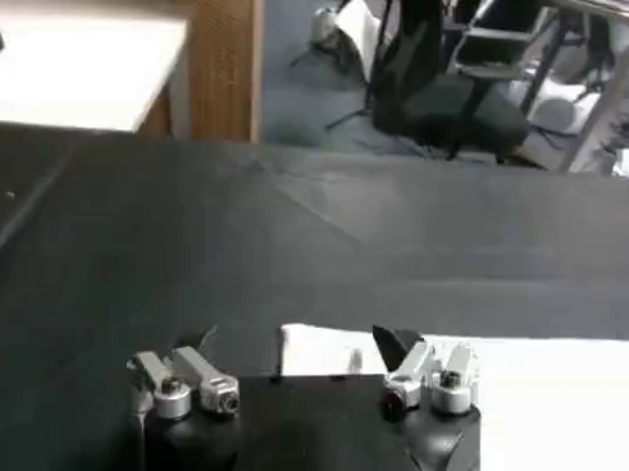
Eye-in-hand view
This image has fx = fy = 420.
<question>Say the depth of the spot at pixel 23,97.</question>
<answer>44.5 cm.</answer>
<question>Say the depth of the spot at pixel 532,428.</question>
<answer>22.0 cm.</answer>
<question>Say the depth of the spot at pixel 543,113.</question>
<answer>256.4 cm.</answer>
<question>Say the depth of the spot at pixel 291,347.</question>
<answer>23.3 cm.</answer>
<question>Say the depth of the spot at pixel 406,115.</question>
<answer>145.7 cm.</answer>
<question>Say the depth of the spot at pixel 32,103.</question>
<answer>43.7 cm.</answer>
